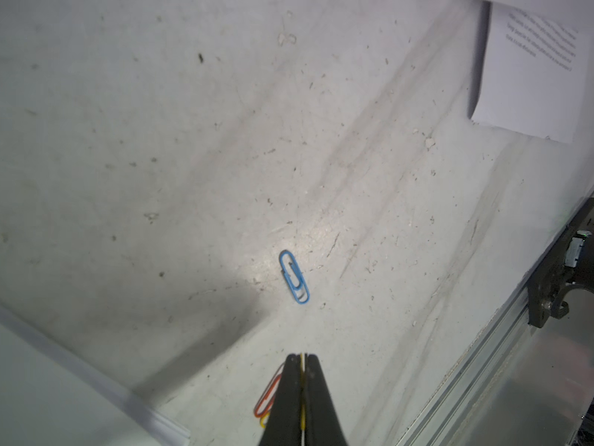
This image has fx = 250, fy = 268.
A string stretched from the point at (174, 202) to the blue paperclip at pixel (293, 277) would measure 6.1 cm.
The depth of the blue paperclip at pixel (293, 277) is 12.0 cm.
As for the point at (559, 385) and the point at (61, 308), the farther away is the point at (559, 385).
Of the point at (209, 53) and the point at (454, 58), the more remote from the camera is the point at (454, 58).
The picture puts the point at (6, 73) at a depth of 6.5 cm.
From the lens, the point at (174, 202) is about 8.9 cm away.
